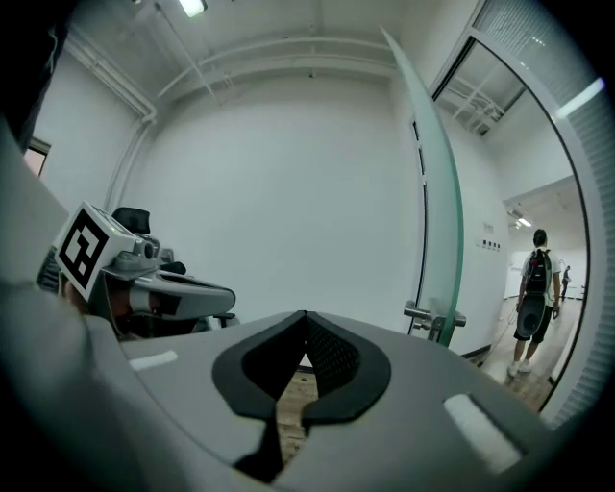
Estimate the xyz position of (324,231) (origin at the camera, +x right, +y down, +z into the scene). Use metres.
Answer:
(0.119, -0.093, 1.075)

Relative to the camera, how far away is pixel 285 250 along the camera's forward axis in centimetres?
108.9

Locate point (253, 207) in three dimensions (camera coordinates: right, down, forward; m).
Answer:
(-0.455, -0.302, 1.138)

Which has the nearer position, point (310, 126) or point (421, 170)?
point (421, 170)

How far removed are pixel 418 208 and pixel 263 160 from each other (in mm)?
1312

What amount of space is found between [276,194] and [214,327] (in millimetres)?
1302

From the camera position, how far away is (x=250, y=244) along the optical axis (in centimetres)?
111.5

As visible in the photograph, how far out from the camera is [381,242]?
3.372 feet

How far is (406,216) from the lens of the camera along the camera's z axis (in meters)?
1.009

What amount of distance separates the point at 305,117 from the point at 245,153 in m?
0.685

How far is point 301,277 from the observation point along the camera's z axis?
1.065m

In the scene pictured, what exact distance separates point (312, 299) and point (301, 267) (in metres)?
0.255

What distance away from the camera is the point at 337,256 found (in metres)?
1.053

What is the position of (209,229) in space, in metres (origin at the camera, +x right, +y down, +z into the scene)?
(-0.883, -0.130, 1.157)

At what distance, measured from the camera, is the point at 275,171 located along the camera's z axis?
1.146 meters

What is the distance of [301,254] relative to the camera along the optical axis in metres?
1.077

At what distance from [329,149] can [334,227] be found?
0.695m

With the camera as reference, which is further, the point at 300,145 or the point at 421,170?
the point at 300,145

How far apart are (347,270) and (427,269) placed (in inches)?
21.10

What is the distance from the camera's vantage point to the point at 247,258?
1108mm

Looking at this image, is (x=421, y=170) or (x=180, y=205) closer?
(x=421, y=170)
